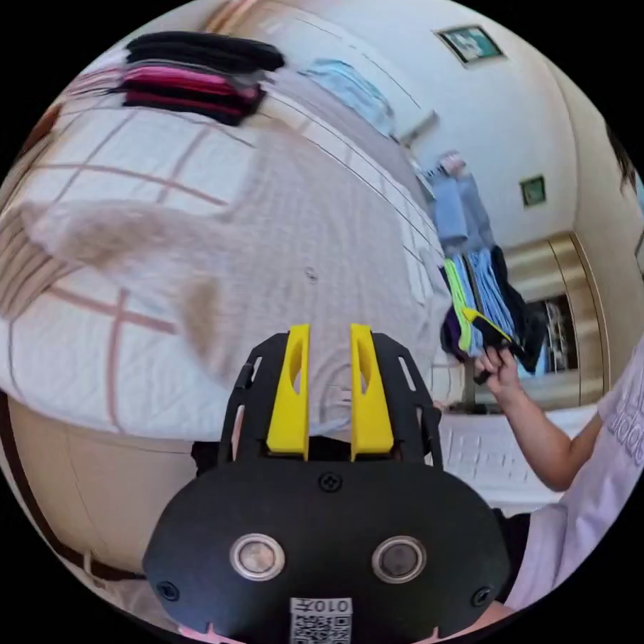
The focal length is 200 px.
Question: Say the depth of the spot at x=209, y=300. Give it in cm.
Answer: About 21.5 cm.

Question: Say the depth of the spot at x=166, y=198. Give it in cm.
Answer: About 19.0 cm.

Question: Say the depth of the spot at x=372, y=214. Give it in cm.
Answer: About 51.1 cm.

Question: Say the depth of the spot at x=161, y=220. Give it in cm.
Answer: About 18.5 cm.

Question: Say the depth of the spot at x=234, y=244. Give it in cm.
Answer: About 24.4 cm.

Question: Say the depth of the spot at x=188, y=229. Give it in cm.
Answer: About 20.8 cm.

